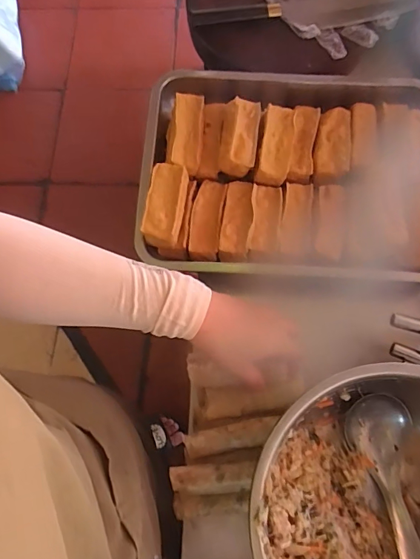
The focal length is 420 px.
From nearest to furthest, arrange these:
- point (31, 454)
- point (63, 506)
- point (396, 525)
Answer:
point (31, 454) → point (63, 506) → point (396, 525)

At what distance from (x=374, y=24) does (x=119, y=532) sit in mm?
704

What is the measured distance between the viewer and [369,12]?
0.611 m

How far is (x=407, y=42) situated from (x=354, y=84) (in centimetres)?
12.2

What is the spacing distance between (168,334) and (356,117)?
42.0 cm

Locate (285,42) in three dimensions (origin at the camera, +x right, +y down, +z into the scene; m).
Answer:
(0.107, -0.335, 0.594)

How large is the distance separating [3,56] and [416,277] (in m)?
1.602

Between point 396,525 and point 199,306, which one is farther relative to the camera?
point 396,525

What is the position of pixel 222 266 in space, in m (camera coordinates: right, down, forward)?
(0.016, -0.016, 0.498)

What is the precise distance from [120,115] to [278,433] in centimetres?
147.9

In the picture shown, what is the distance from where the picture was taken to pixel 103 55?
1.601m

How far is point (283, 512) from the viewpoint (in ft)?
1.278

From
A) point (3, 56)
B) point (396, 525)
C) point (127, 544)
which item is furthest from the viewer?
point (3, 56)

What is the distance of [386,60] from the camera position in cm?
60.7

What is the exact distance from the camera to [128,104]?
5.185ft

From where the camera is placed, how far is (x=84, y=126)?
161.7 centimetres

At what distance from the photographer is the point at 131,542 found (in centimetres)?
31.0

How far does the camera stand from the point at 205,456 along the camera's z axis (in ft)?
1.483

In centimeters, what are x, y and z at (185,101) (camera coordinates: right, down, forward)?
(-3.1, -23.2, 55.0)

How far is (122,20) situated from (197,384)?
1635mm

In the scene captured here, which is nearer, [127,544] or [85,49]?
[127,544]

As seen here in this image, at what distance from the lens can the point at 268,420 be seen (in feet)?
1.455

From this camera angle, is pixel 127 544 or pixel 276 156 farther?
pixel 276 156
